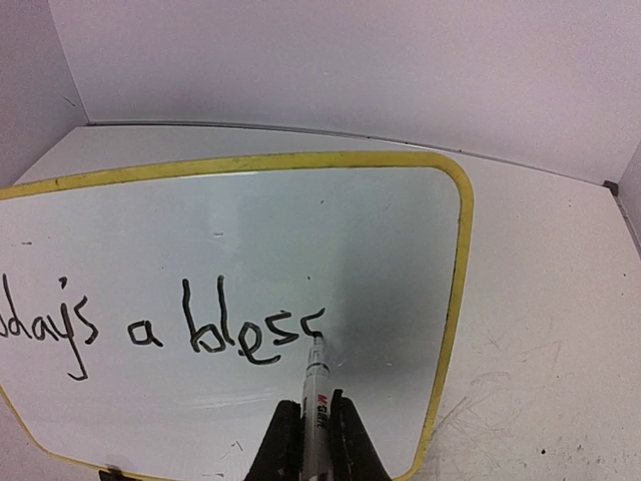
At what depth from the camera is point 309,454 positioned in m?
0.070

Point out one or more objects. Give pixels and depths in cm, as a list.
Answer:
- marker [315, 386]: 10.2 cm

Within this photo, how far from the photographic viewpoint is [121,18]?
1.633ft

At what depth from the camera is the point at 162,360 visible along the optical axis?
15.0 centimetres

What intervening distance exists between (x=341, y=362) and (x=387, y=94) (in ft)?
1.504

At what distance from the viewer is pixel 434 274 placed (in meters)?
0.140

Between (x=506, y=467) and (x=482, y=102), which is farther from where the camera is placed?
(x=482, y=102)

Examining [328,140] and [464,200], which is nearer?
[464,200]

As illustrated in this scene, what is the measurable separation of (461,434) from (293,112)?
1.745ft

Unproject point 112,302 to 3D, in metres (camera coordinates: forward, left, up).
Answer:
(0.139, 0.092, -0.028)

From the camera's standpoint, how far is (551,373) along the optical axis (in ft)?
0.820

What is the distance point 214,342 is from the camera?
5.79 inches

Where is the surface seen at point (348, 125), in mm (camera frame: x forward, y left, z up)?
(562, -59, 195)

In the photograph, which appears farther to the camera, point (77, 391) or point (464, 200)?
point (77, 391)

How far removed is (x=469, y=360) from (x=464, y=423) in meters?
0.058

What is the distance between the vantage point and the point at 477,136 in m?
0.498

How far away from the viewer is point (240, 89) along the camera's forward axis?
565mm
